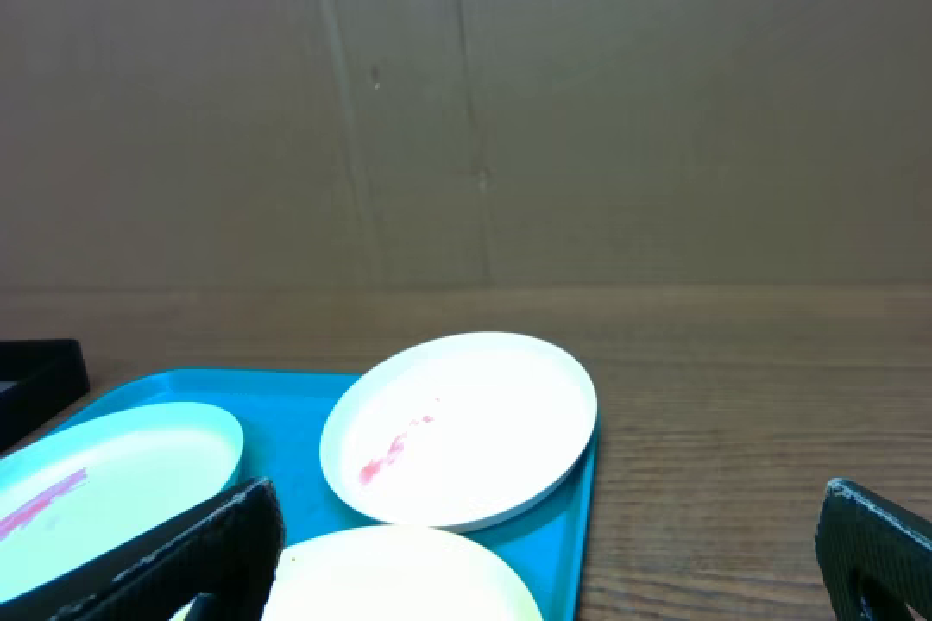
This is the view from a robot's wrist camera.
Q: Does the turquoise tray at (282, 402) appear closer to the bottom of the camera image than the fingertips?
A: no
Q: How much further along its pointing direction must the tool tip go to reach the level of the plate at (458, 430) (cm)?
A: 25.1 cm
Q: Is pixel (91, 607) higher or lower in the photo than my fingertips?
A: lower
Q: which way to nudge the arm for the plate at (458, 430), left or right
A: left
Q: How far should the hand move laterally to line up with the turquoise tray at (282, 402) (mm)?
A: left 221 mm
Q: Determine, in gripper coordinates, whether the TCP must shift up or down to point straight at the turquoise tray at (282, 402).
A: down
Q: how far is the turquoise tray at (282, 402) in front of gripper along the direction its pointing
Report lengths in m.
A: 0.314 m
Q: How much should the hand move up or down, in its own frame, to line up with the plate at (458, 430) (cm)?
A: down 17.1 cm
